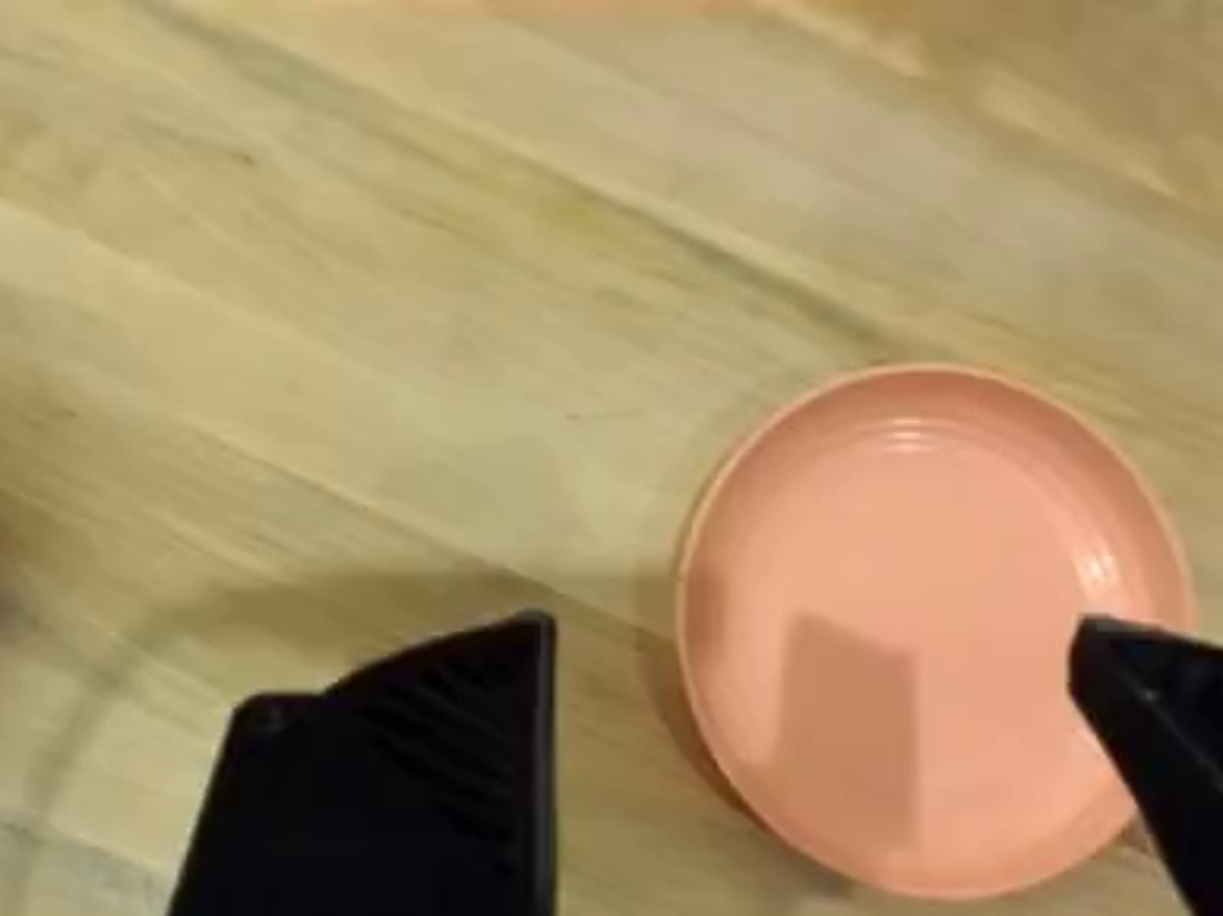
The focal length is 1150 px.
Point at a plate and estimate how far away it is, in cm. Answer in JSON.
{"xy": [927, 617], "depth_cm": 40.3}
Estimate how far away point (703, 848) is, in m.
0.39
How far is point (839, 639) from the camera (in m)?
0.40
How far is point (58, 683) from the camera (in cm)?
37.8
